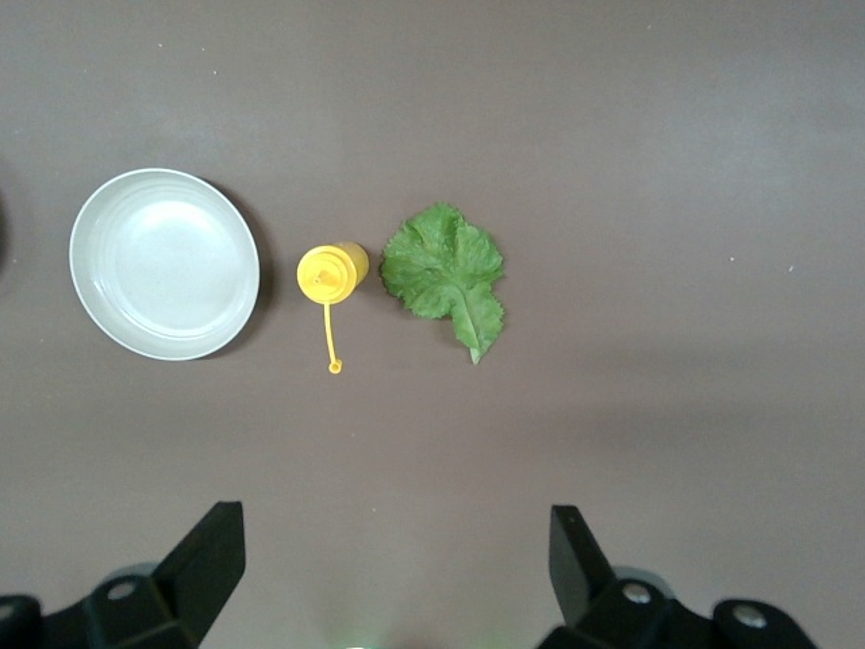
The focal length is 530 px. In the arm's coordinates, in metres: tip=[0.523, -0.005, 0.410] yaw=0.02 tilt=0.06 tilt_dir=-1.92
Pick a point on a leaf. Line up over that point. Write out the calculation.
Leaf: at (442, 262)
Going straight down, the gripper lands at: (429, 319)
Offset right in the picture ≈ 0.014 m
Offset up in the picture ≈ 0.059 m
Picture right, in the arm's axes = (cos(yaw), sin(yaw)) = (cos(0.02), sin(0.02)) = (1.000, 0.020)
Picture up, in the arm's axes = (-sin(yaw), cos(yaw)) = (-0.020, 1.000)
Move = offset right × picture right + offset up × picture up = 0.014 × (1.000, 0.020) + 0.059 × (-0.020, 1.000) = (0.013, 0.059) m
Goal = tip + move = (0.523, -0.005) + (0.013, 0.059) = (0.536, 0.054) m
Length of the move = √(0.013² + 0.059²) = 0.060 m
Lined up before moving (within 0.02 m)? 0.060 ≥ 0.02, so no
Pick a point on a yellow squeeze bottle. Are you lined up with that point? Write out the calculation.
Yellow squeeze bottle: at (331, 271)
Going straight down, the gripper lands at: (429, 319)
Offset right in the picture ≈ -0.072 m
Offset up in the picture ≈ 0.060 m
Picture right, in the arm's axes = (cos(yaw), sin(yaw)) = (cos(0.02), sin(0.02)) = (1.000, 0.020)
Picture up, in the arm's axes = (-sin(yaw), cos(yaw)) = (-0.020, 1.000)
Move = offset right × picture right + offset up × picture up = -0.072 × (1.000, 0.020) + 0.060 × (-0.020, 1.000) = (-0.073, 0.059) m
Goal = tip + move = (0.523, -0.005) + (-0.073, 0.059) = (0.450, 0.054) m
Length of the move = √((-0.073)² + 0.059²) = 0.094 m
Lined up (within 0.02 m)? 0.094 ≥ 0.02, so no
